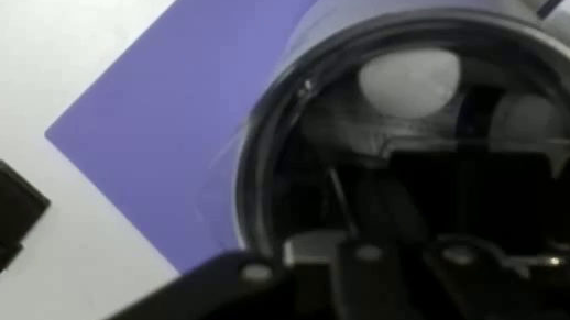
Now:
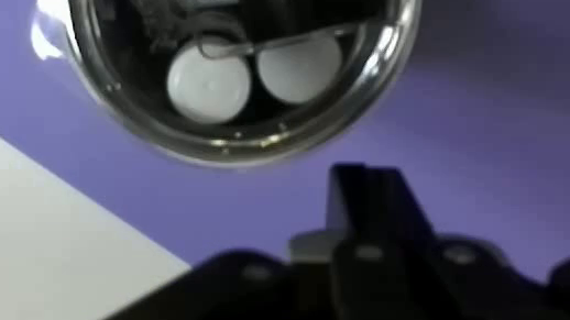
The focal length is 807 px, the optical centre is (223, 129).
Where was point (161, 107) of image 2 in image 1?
hidden
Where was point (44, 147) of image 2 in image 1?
[177, 247]
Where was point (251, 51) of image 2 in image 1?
hidden
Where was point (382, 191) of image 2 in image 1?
on the gripper
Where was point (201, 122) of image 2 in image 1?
hidden
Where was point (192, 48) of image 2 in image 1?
hidden
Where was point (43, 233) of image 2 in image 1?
out of view
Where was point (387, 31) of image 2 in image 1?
out of view
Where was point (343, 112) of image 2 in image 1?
out of view
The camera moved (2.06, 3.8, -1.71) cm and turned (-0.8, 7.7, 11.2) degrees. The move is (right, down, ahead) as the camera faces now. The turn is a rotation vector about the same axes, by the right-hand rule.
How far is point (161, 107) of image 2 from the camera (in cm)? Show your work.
Match in image 1: hidden, so can't triangulate
Depth ~ 20.5 cm
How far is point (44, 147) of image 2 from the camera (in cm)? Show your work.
Match in image 1: (177, 247)
Lens distortion: small
With the camera's turn undone = (177, 247) rotated by (0.8, -7.7, -11.2) degrees = (91, 255)
Shift in y = 255 - 147 = 108 px
Pixels from centre = 255 - 129 = 126 px
Depth = (focal length * move down - pixels from centre * move ahead) / shift = (807 * 3.8 - 126 * (-1.71)) / 108 = (3066.6 - (-215.46)) / 108 = 3282.06 / 108 = 30.4 cm
